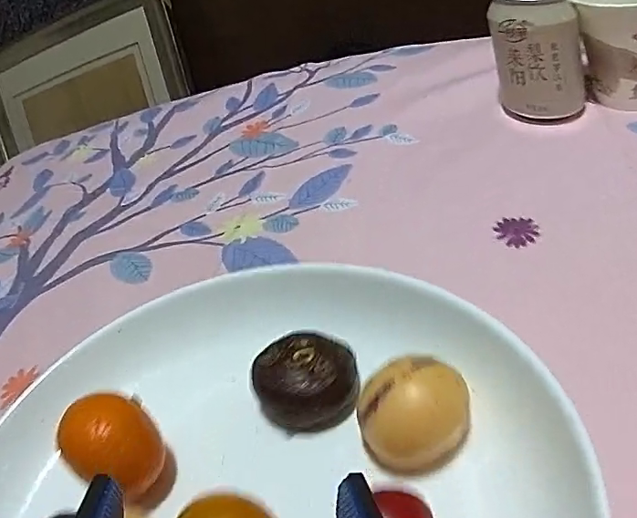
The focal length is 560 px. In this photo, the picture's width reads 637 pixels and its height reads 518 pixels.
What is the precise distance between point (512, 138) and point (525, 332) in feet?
0.588

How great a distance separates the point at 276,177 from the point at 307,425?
0.226 metres

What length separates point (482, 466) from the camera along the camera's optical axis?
0.186 meters

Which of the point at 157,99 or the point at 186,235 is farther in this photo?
the point at 157,99

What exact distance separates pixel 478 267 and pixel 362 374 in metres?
0.092

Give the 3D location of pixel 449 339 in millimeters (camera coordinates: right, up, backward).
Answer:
(52, -30, -214)

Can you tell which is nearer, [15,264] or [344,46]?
[15,264]

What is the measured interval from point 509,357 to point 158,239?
0.268 m

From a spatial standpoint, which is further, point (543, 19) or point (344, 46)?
point (344, 46)

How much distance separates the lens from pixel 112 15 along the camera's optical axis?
1.223 metres

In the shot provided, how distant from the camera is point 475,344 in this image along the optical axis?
0.205 metres

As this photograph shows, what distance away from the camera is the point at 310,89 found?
19.87 inches

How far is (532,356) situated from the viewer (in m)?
0.187

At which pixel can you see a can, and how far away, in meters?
(539,54), 0.342 meters

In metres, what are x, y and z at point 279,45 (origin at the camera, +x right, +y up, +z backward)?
(-0.075, 0.497, -1.234)

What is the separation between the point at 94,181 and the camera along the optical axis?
19.71 inches

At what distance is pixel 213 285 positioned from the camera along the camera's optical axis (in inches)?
10.36

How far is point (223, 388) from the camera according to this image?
248 millimetres
